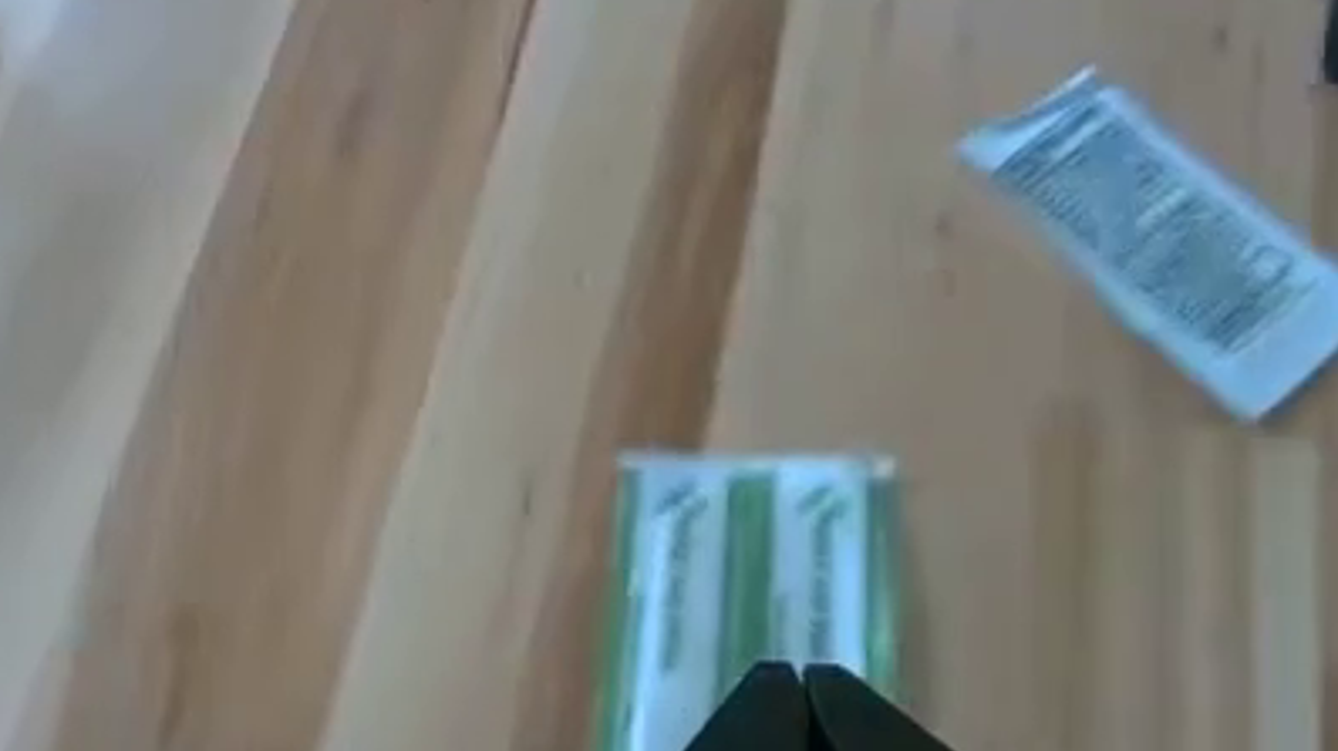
Operator: What camera-frame translation would place the barcode located at <1097, 176> exactly where the green strip located at <618, 607> is (left/right, up/down, forward/back)? Measure in centimetres.
Robot: left 7.5, down 6.8, back 2.0
Operator: For a robot that picked up the green strip, which way would it carry it to reach the thin white packet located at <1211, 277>, left or right in the frame?
Robot: right
Operator: With respect to the green strip, does the thin white packet appear down or up in the frame?
Robot: up
